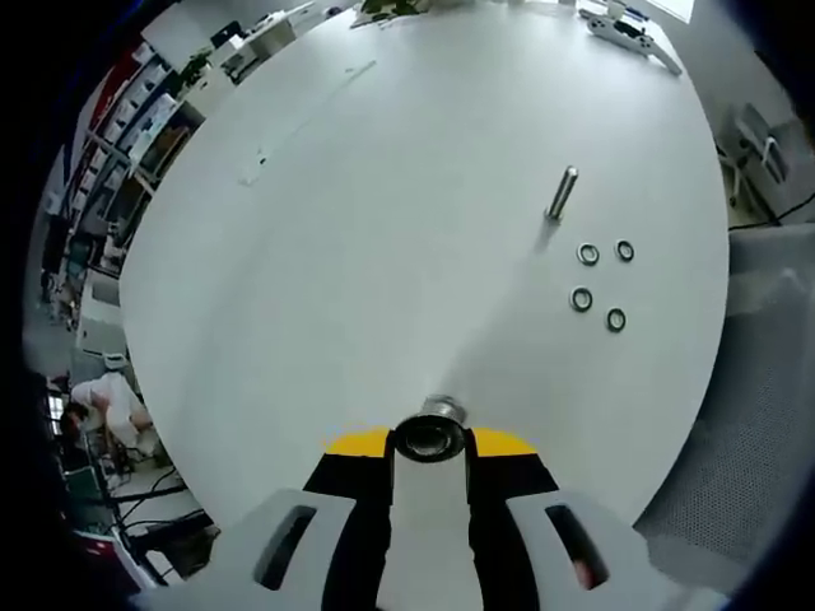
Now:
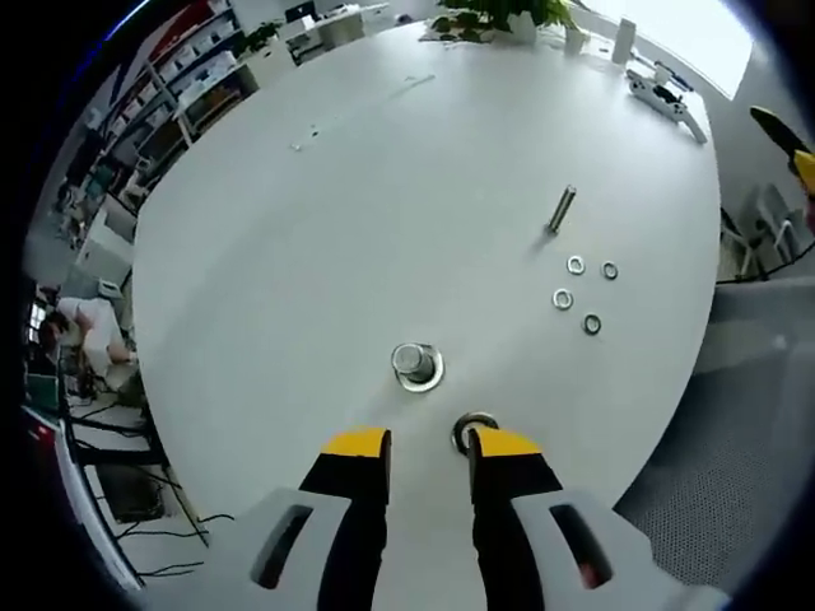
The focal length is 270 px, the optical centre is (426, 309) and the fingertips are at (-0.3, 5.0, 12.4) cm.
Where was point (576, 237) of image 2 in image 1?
[580, 219]
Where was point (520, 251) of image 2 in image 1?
[522, 248]
